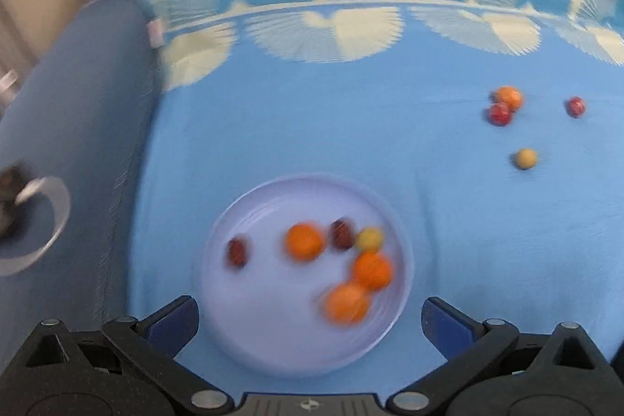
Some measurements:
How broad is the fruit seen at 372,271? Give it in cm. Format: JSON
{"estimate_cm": 3.8}
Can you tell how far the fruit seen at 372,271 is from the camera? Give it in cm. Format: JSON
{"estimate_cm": 29.9}
